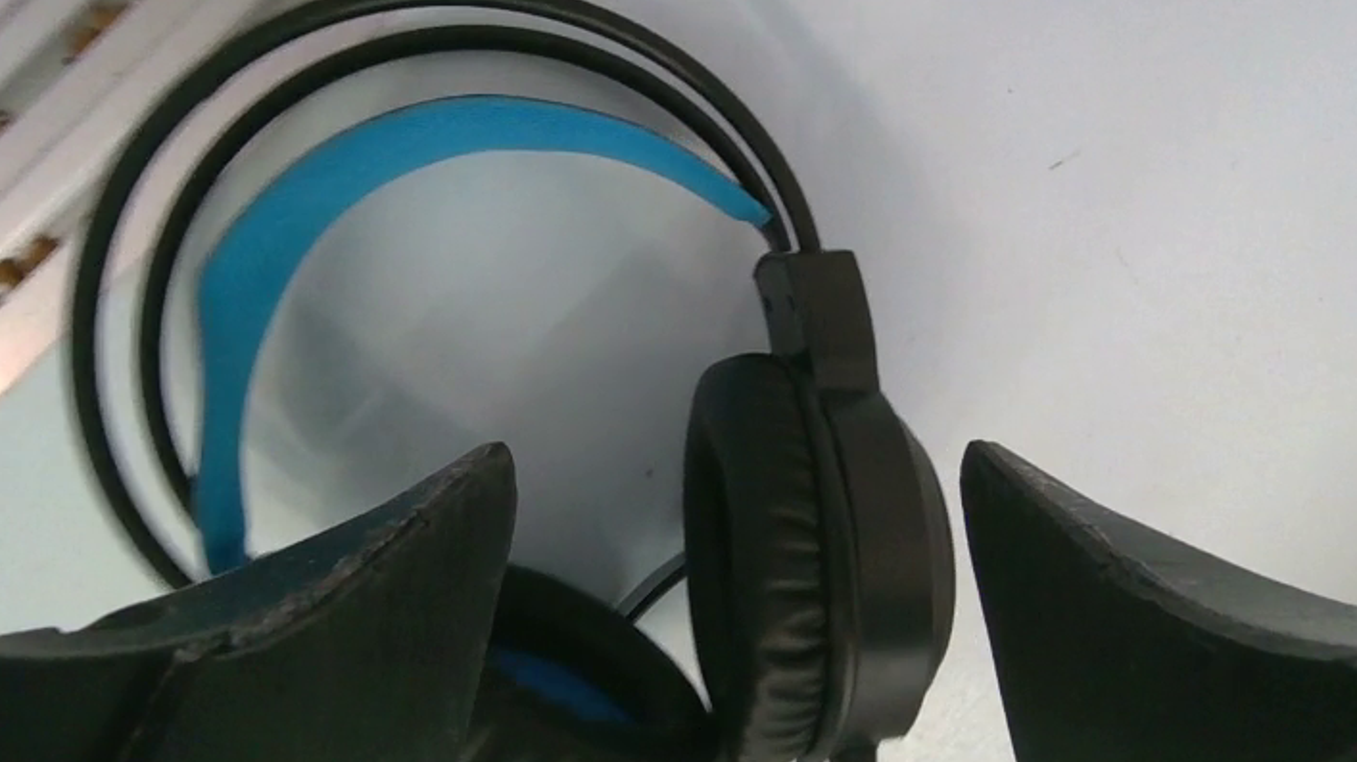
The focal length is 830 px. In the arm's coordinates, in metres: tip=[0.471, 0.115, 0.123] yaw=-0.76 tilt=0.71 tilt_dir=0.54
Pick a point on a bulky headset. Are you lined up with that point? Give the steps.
Bulky headset: at (816, 526)
Spot straight below the gripper: (665, 349)
Gap right in the image ~ 0.021 m
Gap up in the image ~ -0.022 m
Image right, in the arm's axes = (cos(yaw), sin(yaw)) = (cos(-0.76), sin(-0.76)) = (0.725, -0.689)
Image up, in the arm's axes = (-sin(yaw), cos(yaw)) = (0.689, 0.725)
Move = gap right * image right + gap up * image up = 0.021 * (0.725, -0.689) + (-0.022) * (0.689, 0.725) = (0.000, -0.030) m
Target = tip + move = (0.471, 0.115) + (0.000, -0.030) = (0.471, 0.085) m
Distance to move = sqrt(0.000**2 + (-0.030)**2) = 0.030 m
Lined up (within 0.02 m)? 0.030 >= 0.02, so no
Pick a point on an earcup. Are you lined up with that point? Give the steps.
Earcup: at (755, 532)
Spot straight below the gripper: (665, 349)
Gap right in the image ~ 0.009 m
Gap up in the image ~ -0.025 m
Image right, in the arm's axes = (cos(yaw), sin(yaw)) = (cos(-0.76), sin(-0.76)) = (0.725, -0.689)
Image up, in the arm's axes = (-sin(yaw), cos(yaw)) = (0.689, 0.725)
Move = gap right * image right + gap up * image up = 0.009 * (0.725, -0.689) + (-0.025) * (0.689, 0.725) = (-0.011, -0.024) m
Target = tip + move = (0.471, 0.115) + (-0.011, -0.024) = (0.460, 0.091) m
Distance to move = sqrt((-0.011)**2 + (-0.024)**2) = 0.026 m
Lined up (within 0.02 m)? 0.026 >= 0.02, so no
